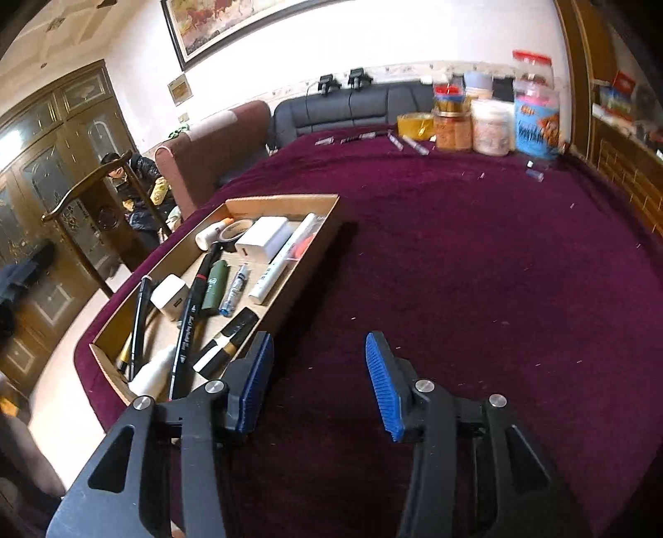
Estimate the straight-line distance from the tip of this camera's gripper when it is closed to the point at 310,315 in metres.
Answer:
0.092

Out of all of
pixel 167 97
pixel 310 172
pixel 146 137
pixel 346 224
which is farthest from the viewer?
pixel 146 137

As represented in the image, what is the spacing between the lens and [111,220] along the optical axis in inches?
27.45

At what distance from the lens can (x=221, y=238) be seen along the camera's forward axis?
1.086 ft

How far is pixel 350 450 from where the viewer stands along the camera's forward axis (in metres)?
0.130

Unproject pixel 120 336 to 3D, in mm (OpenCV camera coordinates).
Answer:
(-247, 81, 241)

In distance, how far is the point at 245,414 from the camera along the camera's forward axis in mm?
68

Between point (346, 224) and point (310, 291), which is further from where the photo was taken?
point (346, 224)

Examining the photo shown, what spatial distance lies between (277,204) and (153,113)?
290.0cm

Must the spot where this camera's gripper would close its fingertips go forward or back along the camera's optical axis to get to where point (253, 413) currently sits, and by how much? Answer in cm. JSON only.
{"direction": "back", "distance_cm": 5.5}

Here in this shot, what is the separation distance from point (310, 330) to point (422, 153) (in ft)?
1.365

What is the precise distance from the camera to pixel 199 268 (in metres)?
0.296

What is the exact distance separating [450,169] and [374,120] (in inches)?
46.77

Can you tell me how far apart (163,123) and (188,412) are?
304.5cm

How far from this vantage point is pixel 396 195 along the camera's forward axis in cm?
33.6

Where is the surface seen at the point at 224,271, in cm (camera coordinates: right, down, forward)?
(-11.0, 0.0, 28.5)

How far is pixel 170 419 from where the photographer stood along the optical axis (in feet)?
0.203

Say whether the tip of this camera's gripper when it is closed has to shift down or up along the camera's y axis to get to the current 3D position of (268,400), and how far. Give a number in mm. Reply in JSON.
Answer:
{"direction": "down", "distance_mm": 59}

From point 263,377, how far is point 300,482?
95mm

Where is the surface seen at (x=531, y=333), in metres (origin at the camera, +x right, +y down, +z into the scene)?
(0.168, 0.049, 0.145)

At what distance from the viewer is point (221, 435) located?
2.41 inches

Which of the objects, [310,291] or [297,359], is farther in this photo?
[310,291]

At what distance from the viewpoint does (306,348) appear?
196mm

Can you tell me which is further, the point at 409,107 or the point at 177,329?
the point at 409,107

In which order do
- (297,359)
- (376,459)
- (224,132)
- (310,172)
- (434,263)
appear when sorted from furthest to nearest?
(224,132), (310,172), (434,263), (297,359), (376,459)

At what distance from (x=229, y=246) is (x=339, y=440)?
26.7cm

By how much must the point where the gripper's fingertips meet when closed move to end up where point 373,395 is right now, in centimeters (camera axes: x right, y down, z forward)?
(3.6, 4.7, 2.6)
